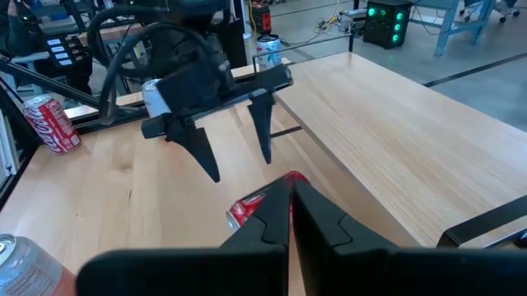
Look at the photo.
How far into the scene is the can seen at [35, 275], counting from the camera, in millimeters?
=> Approximately 274 mm.
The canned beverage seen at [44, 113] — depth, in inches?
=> Approximately 21.7 in.
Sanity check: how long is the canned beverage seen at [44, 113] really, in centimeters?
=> Approximately 12.7 cm.
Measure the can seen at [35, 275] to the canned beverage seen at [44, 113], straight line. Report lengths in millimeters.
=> Approximately 405 mm.
